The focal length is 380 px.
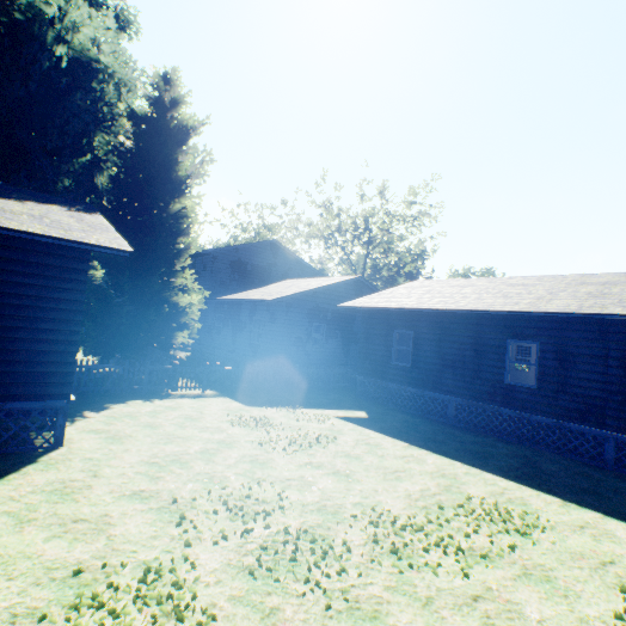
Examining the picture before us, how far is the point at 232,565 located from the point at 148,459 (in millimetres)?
4078

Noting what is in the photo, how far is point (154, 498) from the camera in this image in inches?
261

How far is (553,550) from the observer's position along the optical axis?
6756 mm

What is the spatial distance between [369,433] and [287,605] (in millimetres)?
8626

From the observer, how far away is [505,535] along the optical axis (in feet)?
23.1

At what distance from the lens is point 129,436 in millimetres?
9615

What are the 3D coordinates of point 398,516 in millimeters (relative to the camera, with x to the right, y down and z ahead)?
(1509, 3652, 7128)

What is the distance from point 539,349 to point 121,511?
43.7 feet

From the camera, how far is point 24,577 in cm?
436

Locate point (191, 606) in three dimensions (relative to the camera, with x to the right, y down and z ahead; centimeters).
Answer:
(-135, 324, 426)

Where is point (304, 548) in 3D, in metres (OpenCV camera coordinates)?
(-0.15, 3.47, 5.76)

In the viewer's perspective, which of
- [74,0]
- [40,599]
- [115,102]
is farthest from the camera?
[115,102]

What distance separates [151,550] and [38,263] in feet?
20.5

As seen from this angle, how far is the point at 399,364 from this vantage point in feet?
58.5

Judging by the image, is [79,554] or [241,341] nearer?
[79,554]

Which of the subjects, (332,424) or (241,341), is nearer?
(332,424)

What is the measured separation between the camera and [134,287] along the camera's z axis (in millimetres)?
16949

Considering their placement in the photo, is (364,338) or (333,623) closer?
(333,623)

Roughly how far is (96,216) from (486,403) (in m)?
14.7

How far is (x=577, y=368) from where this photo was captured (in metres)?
12.8

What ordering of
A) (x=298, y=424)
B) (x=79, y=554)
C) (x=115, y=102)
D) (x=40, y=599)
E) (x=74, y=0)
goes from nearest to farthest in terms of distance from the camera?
1. (x=40, y=599)
2. (x=79, y=554)
3. (x=298, y=424)
4. (x=74, y=0)
5. (x=115, y=102)

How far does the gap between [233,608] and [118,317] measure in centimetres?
1547

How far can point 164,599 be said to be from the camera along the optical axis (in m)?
4.37
